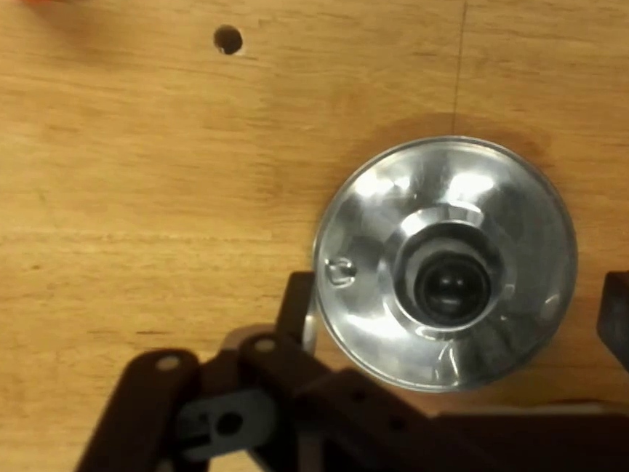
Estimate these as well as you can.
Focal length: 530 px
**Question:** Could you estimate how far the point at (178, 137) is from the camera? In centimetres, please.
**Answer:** about 19.7 centimetres

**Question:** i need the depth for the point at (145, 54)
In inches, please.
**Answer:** about 7.6 inches

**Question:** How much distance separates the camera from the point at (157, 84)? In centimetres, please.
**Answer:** about 19.4 centimetres

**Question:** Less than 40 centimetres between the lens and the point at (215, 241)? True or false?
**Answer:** true

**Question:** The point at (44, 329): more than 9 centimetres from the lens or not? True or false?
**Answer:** true

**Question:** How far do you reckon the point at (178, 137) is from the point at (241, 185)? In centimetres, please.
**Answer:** about 2.8 centimetres

